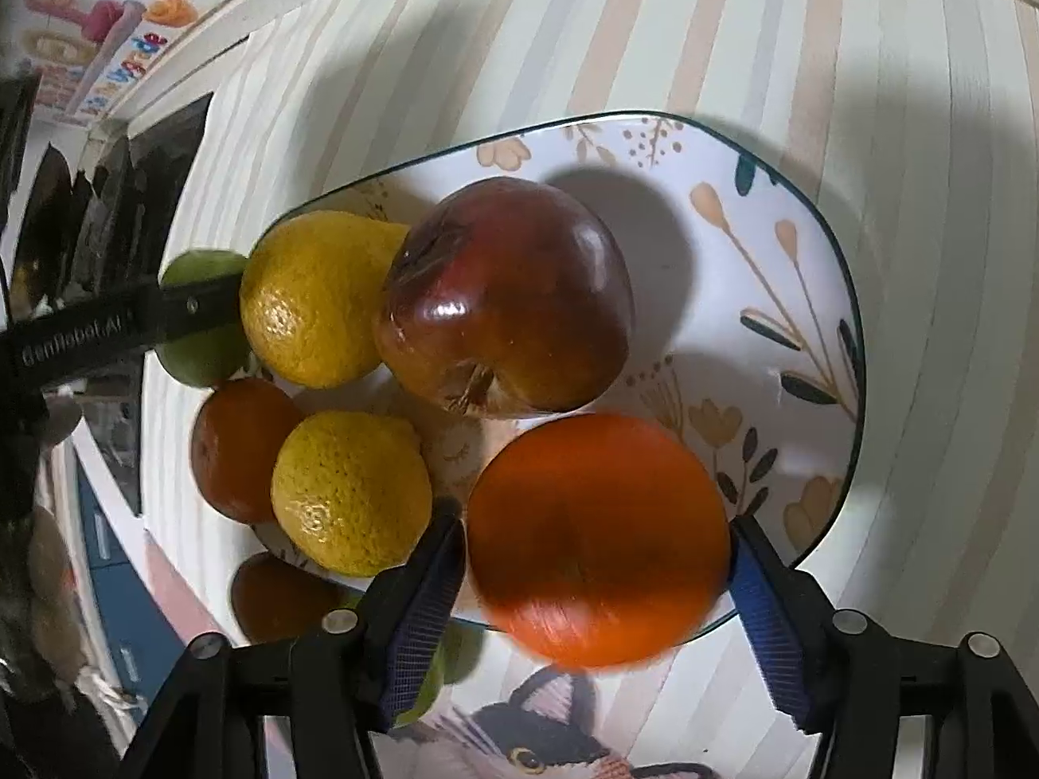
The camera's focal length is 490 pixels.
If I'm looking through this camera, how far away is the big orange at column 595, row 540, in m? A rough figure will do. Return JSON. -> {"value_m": 0.09}
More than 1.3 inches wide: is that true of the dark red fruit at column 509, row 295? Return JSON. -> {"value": true}
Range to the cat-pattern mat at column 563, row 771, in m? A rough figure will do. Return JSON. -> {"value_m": 0.17}
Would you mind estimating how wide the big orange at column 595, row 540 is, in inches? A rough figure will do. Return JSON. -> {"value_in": 2}
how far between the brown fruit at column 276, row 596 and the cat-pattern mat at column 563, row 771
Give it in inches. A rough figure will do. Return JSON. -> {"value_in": 6}
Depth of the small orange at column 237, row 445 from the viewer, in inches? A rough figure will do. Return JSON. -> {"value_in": 6}
